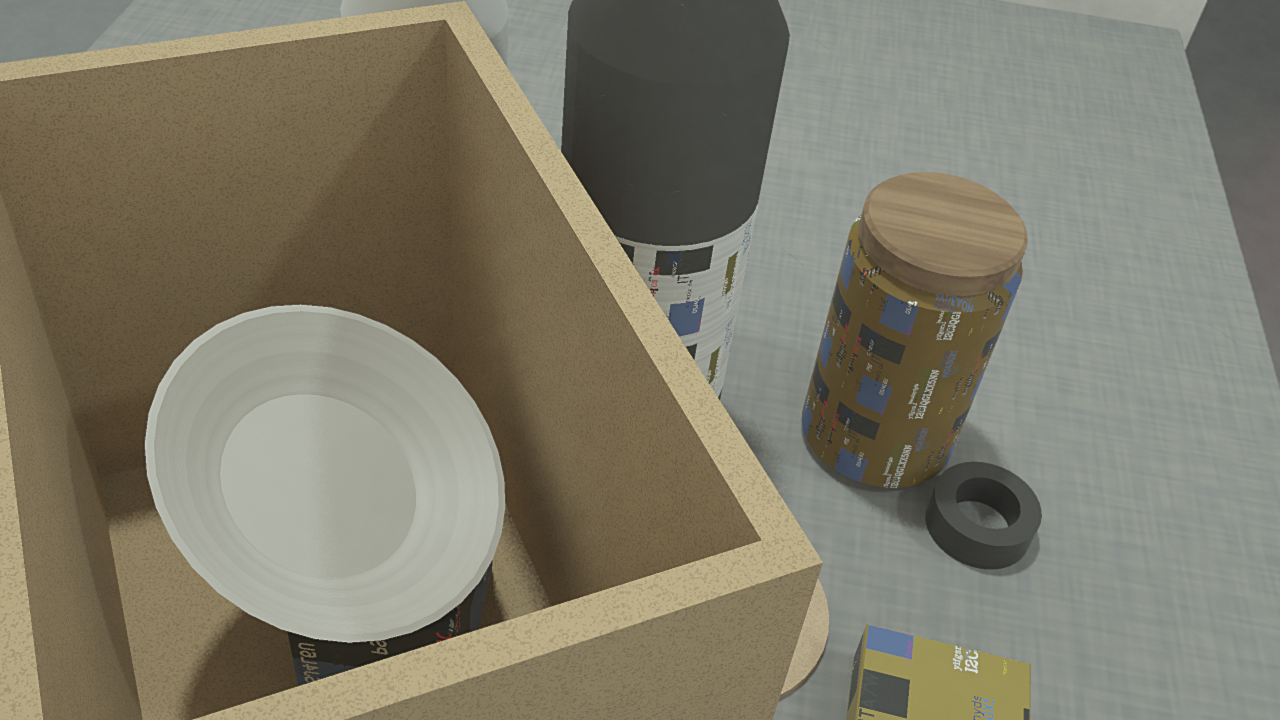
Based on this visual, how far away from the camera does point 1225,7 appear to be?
9.778 feet

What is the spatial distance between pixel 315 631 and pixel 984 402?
0.402 metres

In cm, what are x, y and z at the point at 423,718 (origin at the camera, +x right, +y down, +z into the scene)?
(-5.2, 8.6, 29.8)

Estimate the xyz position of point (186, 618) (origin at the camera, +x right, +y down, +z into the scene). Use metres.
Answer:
(-0.198, 0.113, 0.546)

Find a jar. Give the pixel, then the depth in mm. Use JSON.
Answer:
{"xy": [912, 326], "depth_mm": 555}

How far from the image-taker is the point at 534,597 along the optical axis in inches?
22.40

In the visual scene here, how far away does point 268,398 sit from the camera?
1.608 feet

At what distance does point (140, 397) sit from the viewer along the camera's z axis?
572 millimetres

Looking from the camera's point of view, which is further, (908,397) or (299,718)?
(908,397)

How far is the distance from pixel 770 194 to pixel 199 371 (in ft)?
1.432

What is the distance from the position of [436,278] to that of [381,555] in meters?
0.162

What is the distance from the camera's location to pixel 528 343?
500mm

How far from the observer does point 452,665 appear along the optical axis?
0.296m

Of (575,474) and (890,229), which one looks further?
(890,229)

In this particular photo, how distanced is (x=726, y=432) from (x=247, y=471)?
0.680 ft

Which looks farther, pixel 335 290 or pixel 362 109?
pixel 335 290

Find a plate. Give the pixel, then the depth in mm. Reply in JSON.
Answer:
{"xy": [325, 473], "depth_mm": 488}

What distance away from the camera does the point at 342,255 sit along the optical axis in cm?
56.4

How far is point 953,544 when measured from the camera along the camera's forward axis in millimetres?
604
